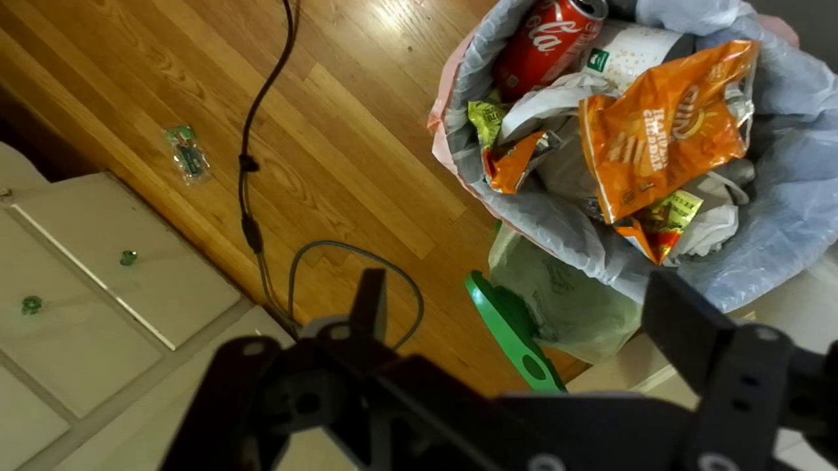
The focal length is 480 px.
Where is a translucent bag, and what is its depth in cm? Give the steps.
Pixel: (563, 295)
Edges: (488, 263), (625, 344)
Size in pixels = √((625 − 488)² + (344 − 263)²) = 159 px
Actual size ≈ 25.9 cm
Depth = focal length × actual size / size in pixels = 480 × 25.9 / 159 = 78.2 cm
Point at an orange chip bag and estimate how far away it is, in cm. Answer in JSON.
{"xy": [667, 128], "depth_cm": 42.0}
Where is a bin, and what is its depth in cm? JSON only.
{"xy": [795, 176], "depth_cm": 46.6}
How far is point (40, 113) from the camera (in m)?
1.247
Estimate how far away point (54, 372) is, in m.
0.855
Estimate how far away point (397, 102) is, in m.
0.999
